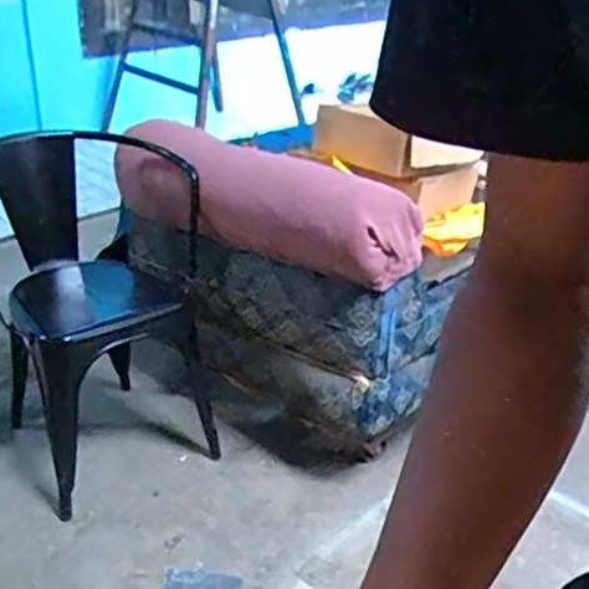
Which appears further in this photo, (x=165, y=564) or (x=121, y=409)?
(x=121, y=409)

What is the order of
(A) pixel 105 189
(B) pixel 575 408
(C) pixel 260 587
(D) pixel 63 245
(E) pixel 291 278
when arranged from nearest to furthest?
1. (B) pixel 575 408
2. (C) pixel 260 587
3. (E) pixel 291 278
4. (D) pixel 63 245
5. (A) pixel 105 189

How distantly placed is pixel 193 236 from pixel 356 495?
27.20 inches

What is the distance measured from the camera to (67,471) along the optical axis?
5.005 ft

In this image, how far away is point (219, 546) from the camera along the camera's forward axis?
56.71 inches

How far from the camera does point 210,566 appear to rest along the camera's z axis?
1.39 m

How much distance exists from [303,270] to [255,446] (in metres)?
0.48

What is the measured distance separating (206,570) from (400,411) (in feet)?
1.76

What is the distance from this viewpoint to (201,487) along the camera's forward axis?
5.238 ft

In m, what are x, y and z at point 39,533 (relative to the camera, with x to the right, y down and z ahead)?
(-0.545, 0.504, 1.411)

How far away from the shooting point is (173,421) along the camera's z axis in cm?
177.7

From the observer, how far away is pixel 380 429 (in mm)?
1538

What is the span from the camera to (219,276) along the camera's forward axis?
160.2 centimetres

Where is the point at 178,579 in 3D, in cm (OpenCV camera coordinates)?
(-23.3, 57.3, 134.6)

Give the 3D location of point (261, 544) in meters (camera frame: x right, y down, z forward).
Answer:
(-0.067, 0.530, 1.445)

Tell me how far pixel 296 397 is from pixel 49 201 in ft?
2.36

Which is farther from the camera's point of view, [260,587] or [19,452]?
[19,452]

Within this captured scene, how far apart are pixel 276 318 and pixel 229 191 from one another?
276 mm

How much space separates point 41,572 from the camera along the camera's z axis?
1.33 metres

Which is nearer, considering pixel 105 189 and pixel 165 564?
pixel 165 564

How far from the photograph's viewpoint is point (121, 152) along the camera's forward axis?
1712 mm

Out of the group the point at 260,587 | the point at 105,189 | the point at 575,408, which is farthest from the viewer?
the point at 105,189

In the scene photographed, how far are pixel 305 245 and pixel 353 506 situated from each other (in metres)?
0.60
